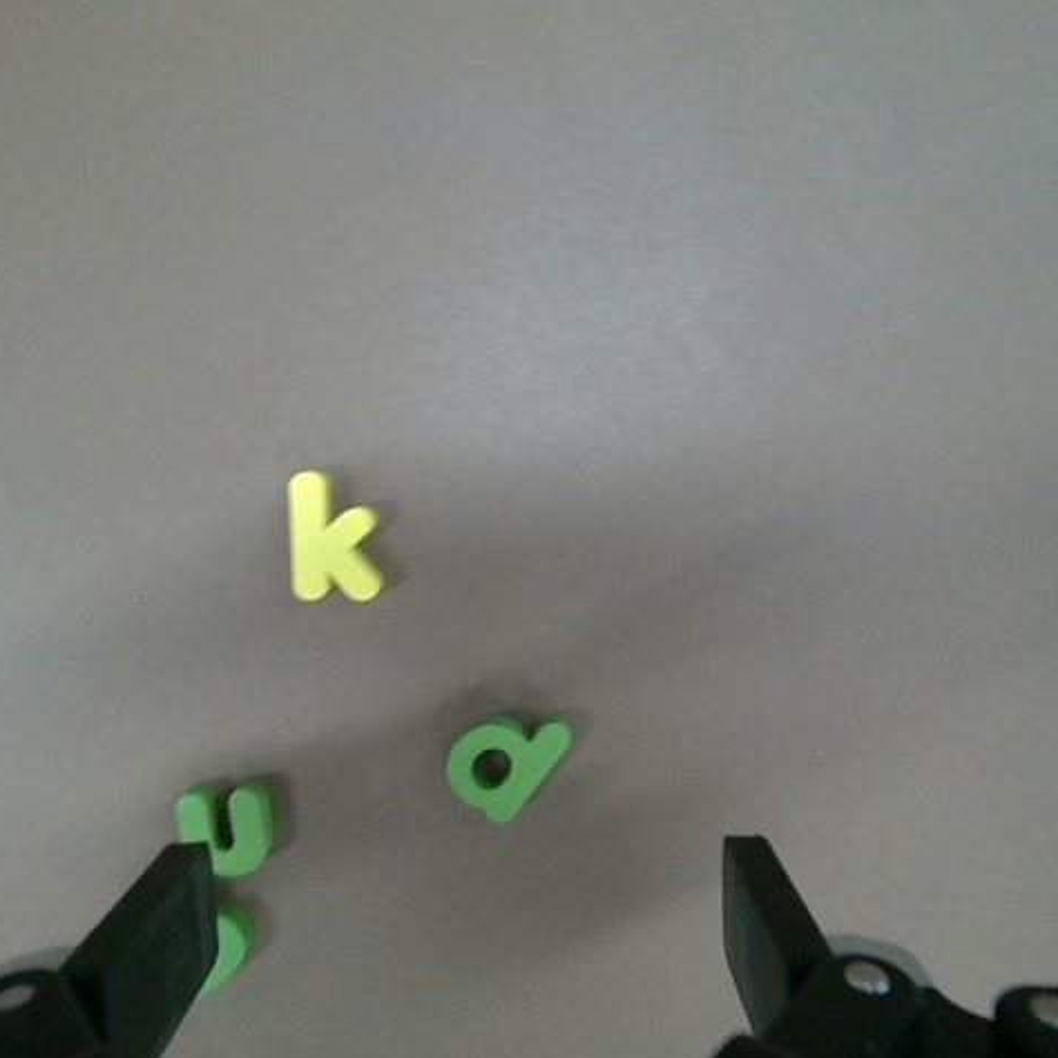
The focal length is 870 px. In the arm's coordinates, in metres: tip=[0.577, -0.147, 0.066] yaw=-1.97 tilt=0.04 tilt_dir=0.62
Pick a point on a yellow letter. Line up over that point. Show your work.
Yellow letter: at (326, 556)
Where the gripper would land: (491, 741)
Gap right in the picture ≈ -0.042 m
Gap up in the picture ≈ 0.050 m
Picture right, in the arm's axes = (cos(yaw), sin(yaw)) = (cos(-1.97), sin(-1.97)) = (-0.389, -0.921)
Picture up, in the arm's axes = (-sin(yaw), cos(yaw)) = (0.921, -0.389)
Move = gap right · picture right + gap up · picture up = -0.042 · (-0.389, -0.921) + 0.050 · (0.921, -0.389) = (0.062, 0.019) m
Goal = tip + move = (0.577, -0.147) + (0.062, 0.019) = (0.639, -0.128) m
Length of the move = √(0.062² + 0.019²) = 0.065 m
Lined up before moving (within 0.02 m)? 0.065 ≥ 0.02, so no
